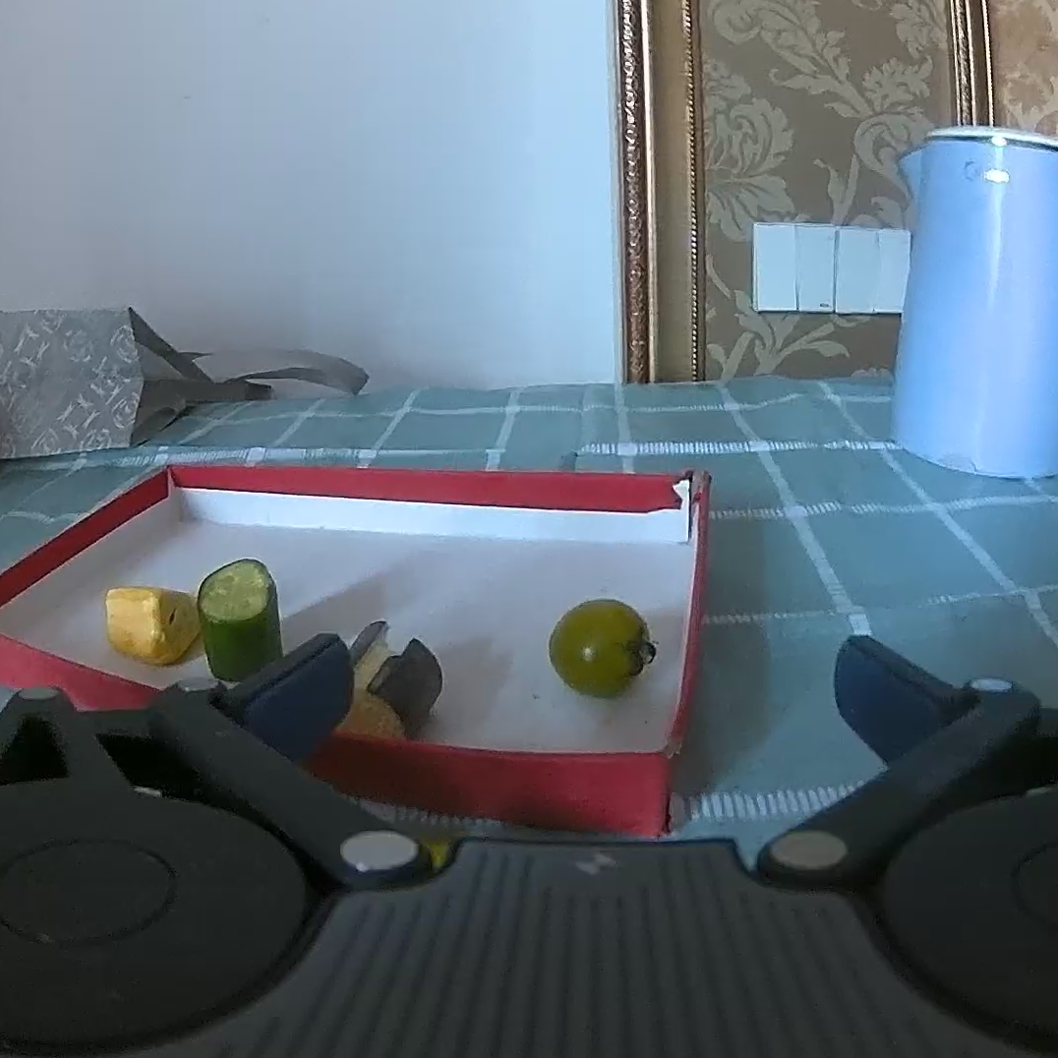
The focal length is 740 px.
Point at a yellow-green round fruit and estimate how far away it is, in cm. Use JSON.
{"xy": [602, 648], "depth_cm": 24.2}
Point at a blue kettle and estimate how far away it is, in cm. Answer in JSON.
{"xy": [1000, 369], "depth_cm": 42.9}
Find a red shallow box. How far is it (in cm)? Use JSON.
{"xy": [470, 564], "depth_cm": 34.6}
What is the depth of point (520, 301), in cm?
80.0
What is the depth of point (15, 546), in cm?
36.2
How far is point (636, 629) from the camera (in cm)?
24.5
